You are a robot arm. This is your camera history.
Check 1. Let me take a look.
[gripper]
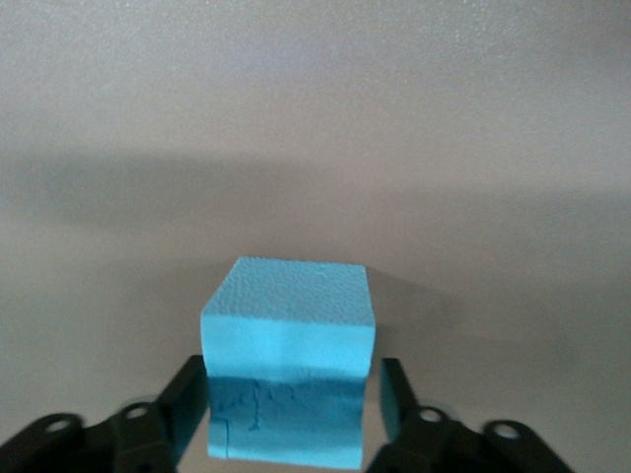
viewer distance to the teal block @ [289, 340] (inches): 4.8
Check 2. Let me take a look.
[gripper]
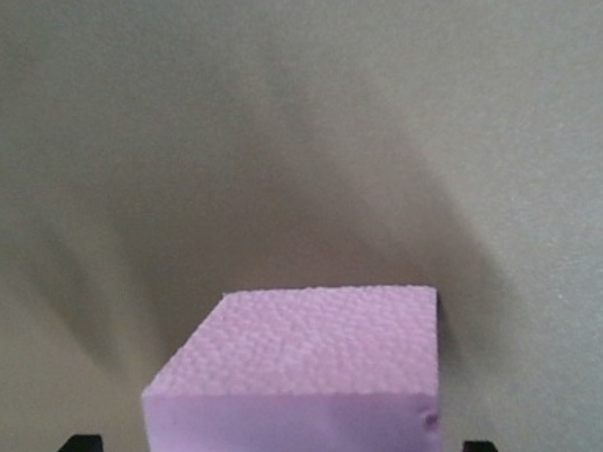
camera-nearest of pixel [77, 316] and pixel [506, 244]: pixel [506, 244]
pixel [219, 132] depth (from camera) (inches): 6.7
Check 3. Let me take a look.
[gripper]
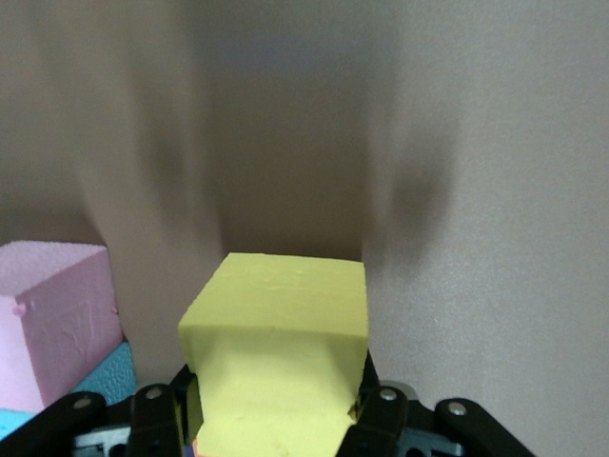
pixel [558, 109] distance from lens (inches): 5.5
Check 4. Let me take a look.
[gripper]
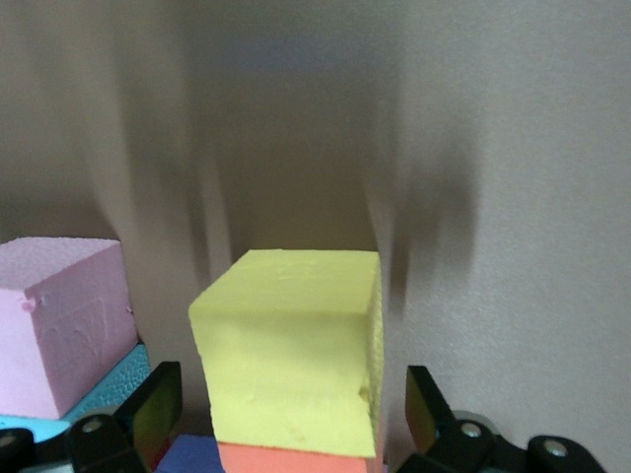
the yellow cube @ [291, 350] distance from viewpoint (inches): 4.9
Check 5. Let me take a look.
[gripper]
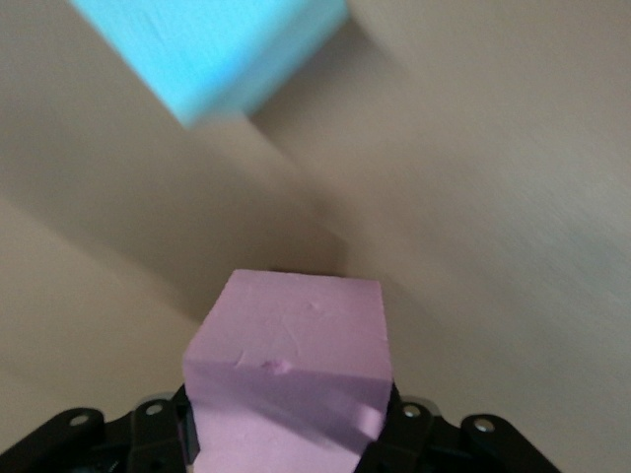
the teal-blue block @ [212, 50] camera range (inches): 4.0
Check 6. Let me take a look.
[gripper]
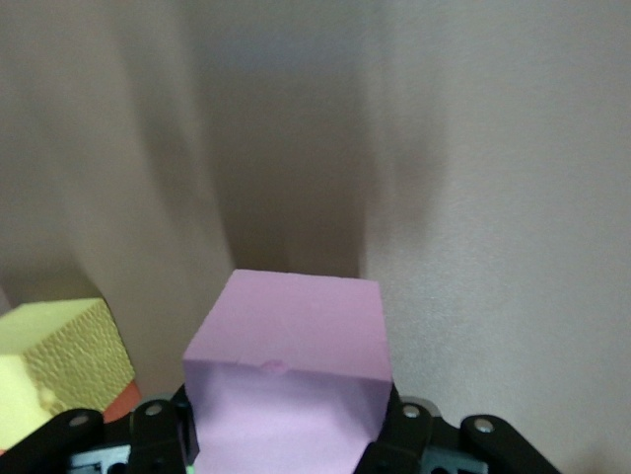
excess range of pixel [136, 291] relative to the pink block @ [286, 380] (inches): 4.6
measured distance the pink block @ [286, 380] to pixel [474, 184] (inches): 4.9
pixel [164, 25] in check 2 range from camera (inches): 6.5
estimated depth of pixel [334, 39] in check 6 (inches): 6.5
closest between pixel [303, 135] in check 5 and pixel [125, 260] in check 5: pixel [303, 135] in check 5
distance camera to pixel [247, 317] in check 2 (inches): 6.2
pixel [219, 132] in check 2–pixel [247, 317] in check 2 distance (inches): 2.0
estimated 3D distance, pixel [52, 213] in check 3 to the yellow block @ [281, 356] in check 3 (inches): 6.7
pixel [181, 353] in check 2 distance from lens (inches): 5.6
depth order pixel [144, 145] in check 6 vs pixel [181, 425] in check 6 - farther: pixel [144, 145] in check 6
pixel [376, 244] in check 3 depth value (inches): 6.8
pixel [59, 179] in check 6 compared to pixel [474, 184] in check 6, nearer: pixel [474, 184] in check 6
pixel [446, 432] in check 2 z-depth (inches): 6.9
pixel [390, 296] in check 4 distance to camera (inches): 7.0
